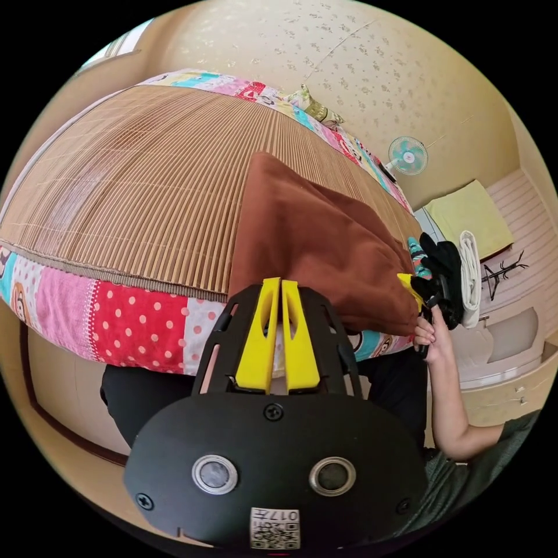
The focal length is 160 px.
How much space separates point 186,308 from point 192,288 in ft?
0.079

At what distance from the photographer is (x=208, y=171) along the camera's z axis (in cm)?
24.5

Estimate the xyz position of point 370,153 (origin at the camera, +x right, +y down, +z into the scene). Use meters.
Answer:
(0.966, -1.417, 1.278)

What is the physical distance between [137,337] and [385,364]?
30.81 inches

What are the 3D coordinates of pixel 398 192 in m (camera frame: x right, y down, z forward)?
(1.131, -0.895, 1.195)

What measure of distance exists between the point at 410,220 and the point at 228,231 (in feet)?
4.611

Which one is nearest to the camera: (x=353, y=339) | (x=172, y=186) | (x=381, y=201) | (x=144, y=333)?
(x=144, y=333)

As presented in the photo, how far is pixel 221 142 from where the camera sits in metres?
0.289

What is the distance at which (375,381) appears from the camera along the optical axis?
22.37 inches

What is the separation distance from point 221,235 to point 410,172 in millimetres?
1965

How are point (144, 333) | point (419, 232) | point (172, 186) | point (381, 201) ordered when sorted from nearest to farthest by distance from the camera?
point (144, 333) < point (172, 186) < point (381, 201) < point (419, 232)

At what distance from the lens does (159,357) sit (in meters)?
0.153

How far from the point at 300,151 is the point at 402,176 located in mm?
2031

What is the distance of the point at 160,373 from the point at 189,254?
163 millimetres

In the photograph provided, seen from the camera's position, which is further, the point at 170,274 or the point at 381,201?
the point at 381,201

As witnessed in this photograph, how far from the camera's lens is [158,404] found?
14.5cm

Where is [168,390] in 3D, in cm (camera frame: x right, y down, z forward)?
(-15.0, 14.0, 16.2)

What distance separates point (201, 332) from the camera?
17.6cm

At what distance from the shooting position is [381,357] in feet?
1.915

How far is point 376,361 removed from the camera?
60.5cm

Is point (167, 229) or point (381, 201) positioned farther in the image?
point (381, 201)

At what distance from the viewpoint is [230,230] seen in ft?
0.751
